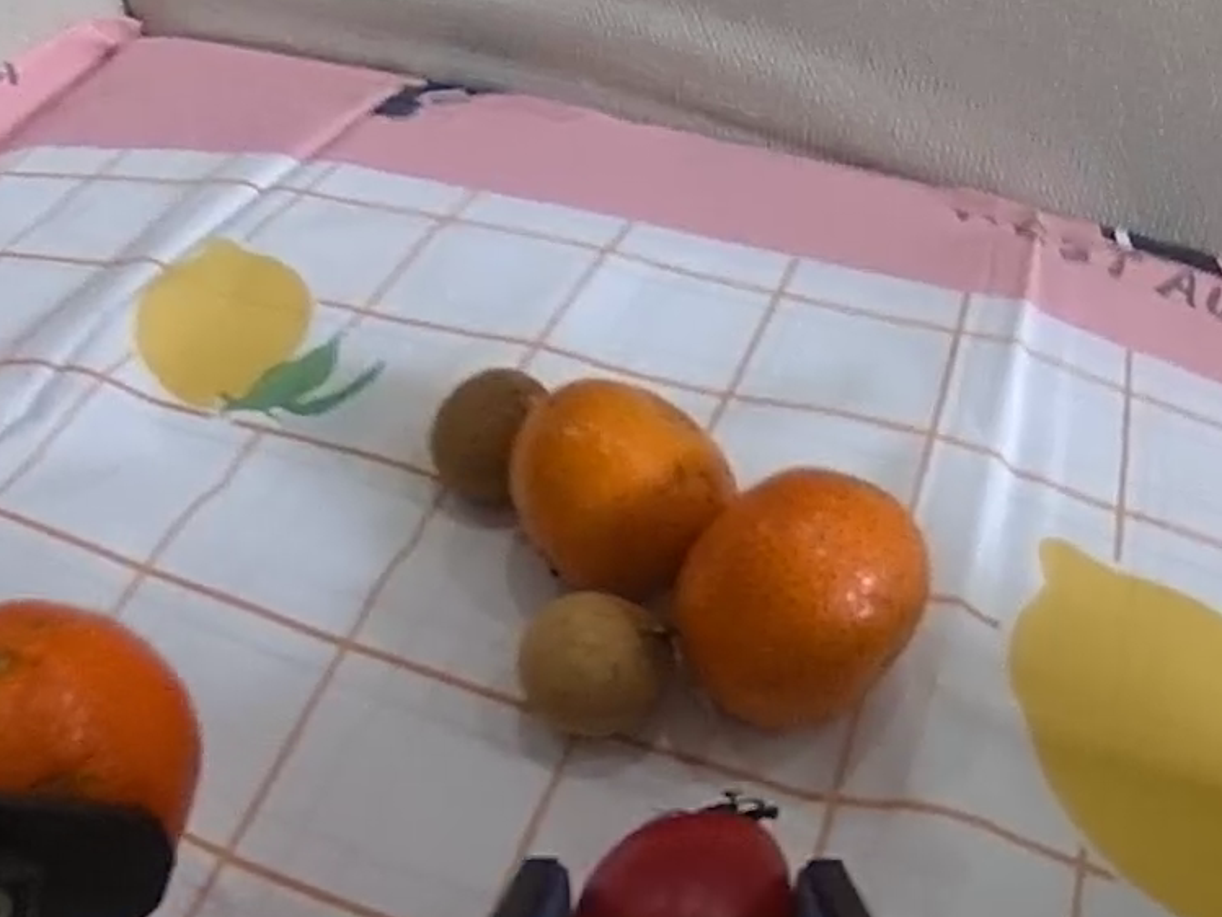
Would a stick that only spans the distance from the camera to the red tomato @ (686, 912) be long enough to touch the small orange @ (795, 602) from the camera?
no
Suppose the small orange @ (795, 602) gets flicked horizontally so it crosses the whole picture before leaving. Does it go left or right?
left
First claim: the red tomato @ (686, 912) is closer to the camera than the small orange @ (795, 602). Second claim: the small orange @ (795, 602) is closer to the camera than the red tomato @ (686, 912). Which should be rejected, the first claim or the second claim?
the second claim
